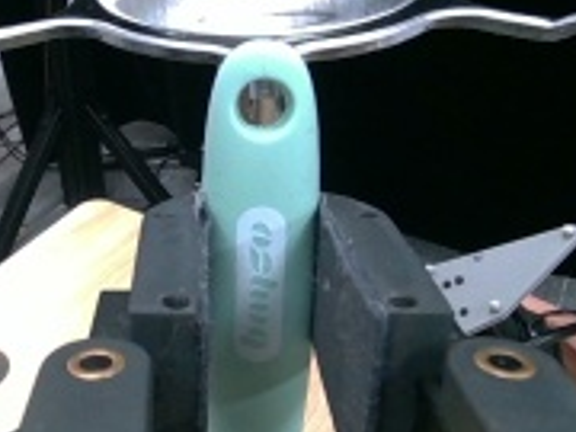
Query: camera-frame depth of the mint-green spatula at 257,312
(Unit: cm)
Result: about 11.5 centimetres
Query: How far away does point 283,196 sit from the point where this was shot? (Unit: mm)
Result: about 104 millimetres
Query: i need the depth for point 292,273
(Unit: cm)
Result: about 11.3 centimetres
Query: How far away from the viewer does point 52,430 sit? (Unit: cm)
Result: about 5.9 centimetres
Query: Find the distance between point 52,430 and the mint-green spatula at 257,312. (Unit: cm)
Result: about 5.9 centimetres
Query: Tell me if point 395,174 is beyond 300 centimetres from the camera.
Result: no
